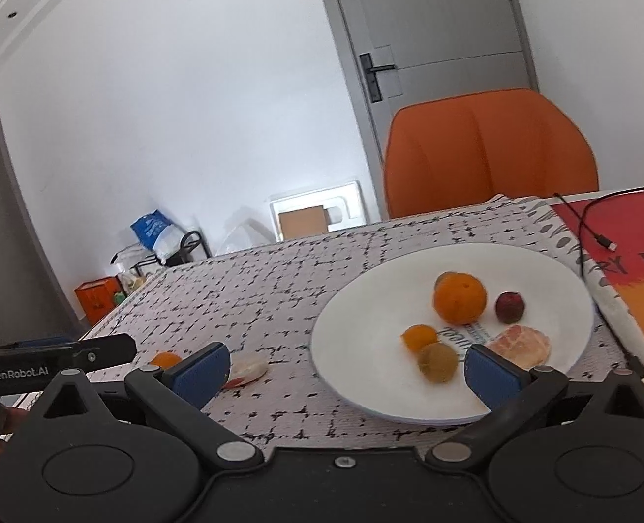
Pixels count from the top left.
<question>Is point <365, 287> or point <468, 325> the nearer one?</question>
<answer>Point <468, 325>.</answer>
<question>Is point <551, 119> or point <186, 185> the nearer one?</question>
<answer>Point <551, 119>.</answer>
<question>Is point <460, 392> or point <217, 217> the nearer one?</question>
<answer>Point <460, 392>.</answer>
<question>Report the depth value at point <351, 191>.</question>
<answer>175 cm.</answer>
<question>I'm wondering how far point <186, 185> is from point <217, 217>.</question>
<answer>26 cm.</answer>
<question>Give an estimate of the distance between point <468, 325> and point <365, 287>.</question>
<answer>10 cm.</answer>
